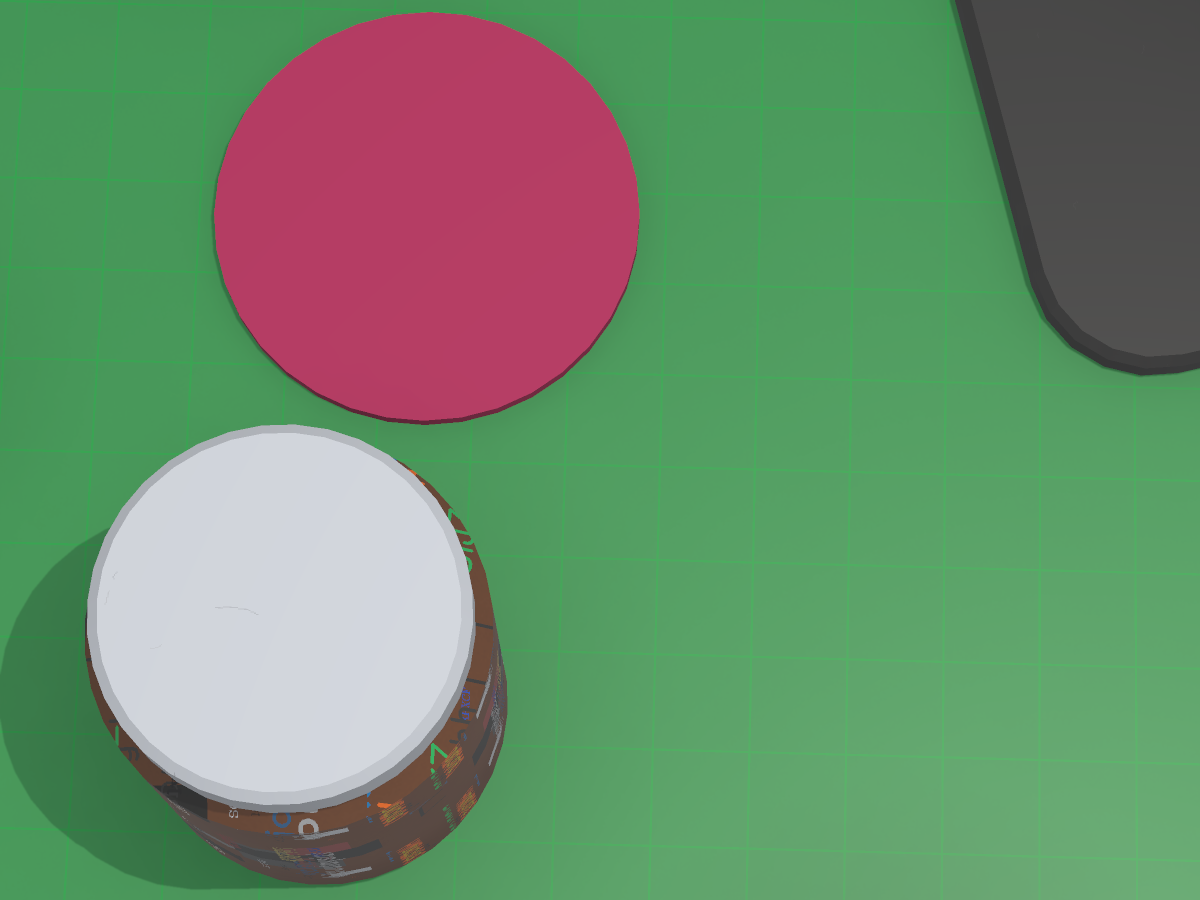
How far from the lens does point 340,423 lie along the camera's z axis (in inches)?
30.26

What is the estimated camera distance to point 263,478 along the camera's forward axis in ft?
2.145

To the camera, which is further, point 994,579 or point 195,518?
point 994,579

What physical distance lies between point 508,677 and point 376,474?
11.3 cm

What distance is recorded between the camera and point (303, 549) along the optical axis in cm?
65.1

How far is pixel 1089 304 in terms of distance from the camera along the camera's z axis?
30.04 inches

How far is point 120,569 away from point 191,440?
120mm

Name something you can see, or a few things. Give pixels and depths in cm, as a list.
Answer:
- coaster [427, 218]: 77.4 cm

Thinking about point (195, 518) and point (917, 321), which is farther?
point (917, 321)

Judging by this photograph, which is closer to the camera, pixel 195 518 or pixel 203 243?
pixel 195 518

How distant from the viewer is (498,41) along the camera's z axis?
0.783 m

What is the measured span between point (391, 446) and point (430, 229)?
0.155 ft

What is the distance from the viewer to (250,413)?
769 millimetres

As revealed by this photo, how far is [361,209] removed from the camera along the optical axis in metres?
0.775

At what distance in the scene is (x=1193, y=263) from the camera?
0.765m

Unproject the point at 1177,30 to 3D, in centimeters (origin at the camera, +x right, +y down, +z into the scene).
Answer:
(12.3, -8.9, 77.6)

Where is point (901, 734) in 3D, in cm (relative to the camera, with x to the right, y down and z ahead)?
(6.2, 5.9, 75.3)

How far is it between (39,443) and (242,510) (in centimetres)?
12.8
